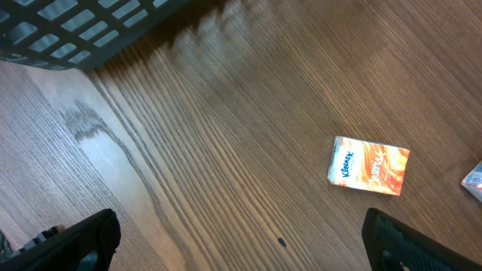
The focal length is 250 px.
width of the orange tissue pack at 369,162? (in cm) About 5.0 cm.
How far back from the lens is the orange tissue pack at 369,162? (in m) About 0.256 m.
